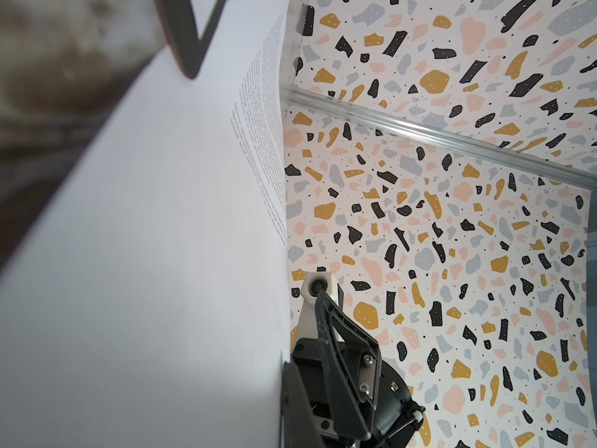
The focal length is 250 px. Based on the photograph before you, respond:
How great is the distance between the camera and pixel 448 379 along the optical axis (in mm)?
591

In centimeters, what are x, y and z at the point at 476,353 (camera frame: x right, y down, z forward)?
(43.1, 29.6, 62.7)

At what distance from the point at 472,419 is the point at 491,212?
491 mm

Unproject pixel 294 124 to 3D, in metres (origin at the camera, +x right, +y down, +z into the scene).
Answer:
(-0.014, -0.246, 0.686)

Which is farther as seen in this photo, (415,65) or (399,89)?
(399,89)

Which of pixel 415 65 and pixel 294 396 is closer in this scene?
pixel 294 396

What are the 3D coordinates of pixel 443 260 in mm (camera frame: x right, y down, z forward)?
(374, 89, 675)

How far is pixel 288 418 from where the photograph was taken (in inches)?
2.51

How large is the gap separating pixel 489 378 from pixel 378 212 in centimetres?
45.1

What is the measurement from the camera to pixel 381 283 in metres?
0.618

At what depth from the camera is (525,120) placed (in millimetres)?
670

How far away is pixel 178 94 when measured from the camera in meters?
0.058

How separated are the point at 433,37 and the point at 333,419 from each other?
653 millimetres

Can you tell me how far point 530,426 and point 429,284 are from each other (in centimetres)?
38.0

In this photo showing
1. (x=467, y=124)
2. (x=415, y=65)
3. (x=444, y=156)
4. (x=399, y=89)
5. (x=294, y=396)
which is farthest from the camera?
(x=444, y=156)

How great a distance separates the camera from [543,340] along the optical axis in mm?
680

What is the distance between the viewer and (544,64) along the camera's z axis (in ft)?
1.816

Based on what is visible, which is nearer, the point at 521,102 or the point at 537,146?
the point at 521,102

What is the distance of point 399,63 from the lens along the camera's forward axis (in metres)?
0.594

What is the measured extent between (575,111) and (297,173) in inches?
25.51

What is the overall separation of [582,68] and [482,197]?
0.972 ft

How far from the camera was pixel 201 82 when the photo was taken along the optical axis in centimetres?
6.7

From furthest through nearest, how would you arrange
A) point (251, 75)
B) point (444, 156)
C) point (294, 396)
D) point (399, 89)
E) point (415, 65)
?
point (444, 156) > point (399, 89) > point (415, 65) > point (251, 75) > point (294, 396)
